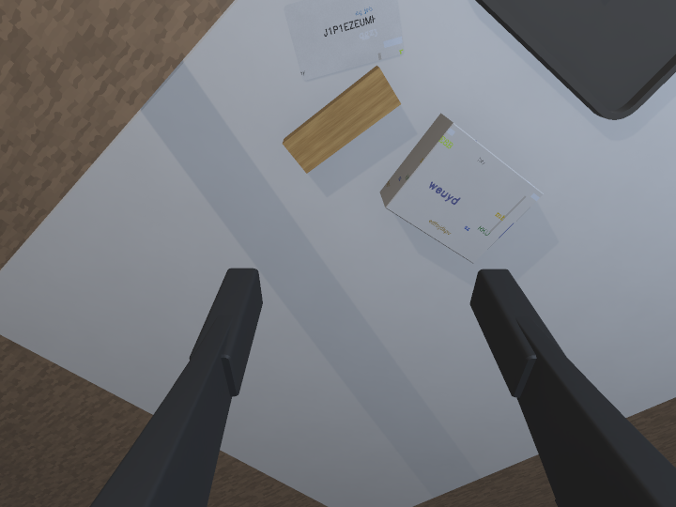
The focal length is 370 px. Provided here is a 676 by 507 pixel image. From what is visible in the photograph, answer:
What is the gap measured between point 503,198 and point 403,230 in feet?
0.34

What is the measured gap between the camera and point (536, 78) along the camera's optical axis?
318mm

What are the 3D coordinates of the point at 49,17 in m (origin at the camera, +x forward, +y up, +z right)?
(0.827, 0.528, -0.646)

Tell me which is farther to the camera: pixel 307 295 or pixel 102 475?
pixel 102 475

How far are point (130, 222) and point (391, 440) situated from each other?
0.50 metres

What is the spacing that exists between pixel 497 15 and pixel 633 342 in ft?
1.51

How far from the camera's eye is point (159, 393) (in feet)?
1.69

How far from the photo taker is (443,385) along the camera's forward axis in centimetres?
52.9

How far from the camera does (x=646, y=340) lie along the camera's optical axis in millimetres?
495

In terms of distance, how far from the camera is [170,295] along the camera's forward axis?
1.396 ft

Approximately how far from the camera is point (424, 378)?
1.705 ft

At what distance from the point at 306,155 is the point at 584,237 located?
0.32 metres

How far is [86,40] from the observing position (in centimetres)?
85.4

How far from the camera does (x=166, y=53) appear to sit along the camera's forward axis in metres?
0.87

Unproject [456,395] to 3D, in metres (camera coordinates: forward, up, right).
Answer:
(0.542, -0.209, 0.174)

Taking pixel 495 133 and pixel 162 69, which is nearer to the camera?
pixel 495 133

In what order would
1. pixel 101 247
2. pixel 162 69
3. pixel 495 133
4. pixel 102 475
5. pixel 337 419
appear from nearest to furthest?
1. pixel 495 133
2. pixel 101 247
3. pixel 337 419
4. pixel 162 69
5. pixel 102 475
